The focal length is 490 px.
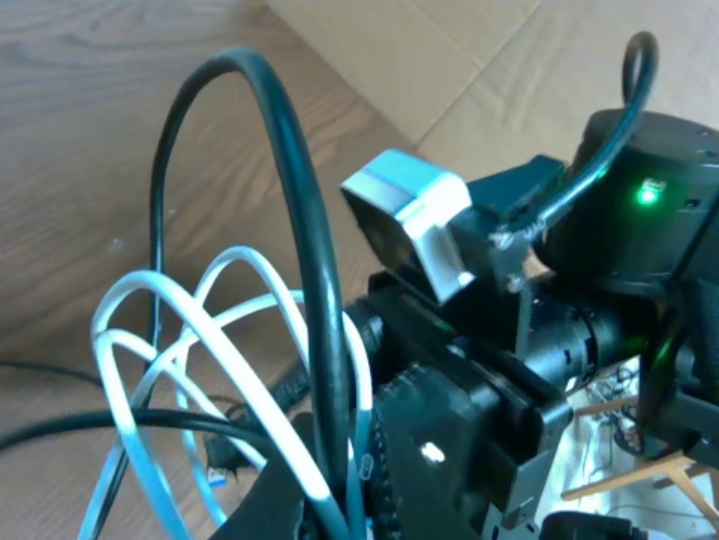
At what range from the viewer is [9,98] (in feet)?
1.503

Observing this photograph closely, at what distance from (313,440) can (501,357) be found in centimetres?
10.4

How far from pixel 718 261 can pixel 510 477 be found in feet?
0.366

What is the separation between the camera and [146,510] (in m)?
0.338

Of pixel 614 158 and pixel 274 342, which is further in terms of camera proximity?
pixel 274 342

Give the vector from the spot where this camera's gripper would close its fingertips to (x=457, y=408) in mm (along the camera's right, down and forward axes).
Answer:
(33, 10, 57)

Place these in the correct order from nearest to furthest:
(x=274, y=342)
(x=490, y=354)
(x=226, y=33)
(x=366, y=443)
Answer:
(x=366, y=443) < (x=490, y=354) < (x=274, y=342) < (x=226, y=33)

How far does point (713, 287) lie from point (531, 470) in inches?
3.97

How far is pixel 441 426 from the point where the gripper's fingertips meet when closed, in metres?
0.064

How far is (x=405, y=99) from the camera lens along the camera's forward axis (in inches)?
32.92

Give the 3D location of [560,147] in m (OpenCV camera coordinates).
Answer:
(0.320, -0.195, 0.776)

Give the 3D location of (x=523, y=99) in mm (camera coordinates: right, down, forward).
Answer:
(257, -267, 764)

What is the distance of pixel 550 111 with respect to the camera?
758mm

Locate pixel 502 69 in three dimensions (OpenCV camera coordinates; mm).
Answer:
(222, -311, 756)

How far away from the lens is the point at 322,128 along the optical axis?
0.730 m

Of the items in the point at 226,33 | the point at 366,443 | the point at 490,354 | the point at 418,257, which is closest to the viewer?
the point at 366,443

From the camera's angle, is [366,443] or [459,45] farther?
[459,45]

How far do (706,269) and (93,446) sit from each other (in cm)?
37.9

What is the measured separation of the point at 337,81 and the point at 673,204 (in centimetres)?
74.4

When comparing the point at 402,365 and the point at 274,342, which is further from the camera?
the point at 274,342

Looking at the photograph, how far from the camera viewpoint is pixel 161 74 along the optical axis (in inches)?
23.53

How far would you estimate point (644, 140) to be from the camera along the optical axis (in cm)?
17.0

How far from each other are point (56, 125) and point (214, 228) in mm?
182

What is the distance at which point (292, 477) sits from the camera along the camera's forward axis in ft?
0.222

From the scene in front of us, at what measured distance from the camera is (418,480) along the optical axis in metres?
0.066

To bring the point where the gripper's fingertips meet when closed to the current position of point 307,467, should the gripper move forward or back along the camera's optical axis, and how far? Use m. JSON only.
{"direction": "back", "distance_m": 0.025}

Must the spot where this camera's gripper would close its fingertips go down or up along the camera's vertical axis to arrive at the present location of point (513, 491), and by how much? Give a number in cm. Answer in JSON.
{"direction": "down", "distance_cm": 3.8}
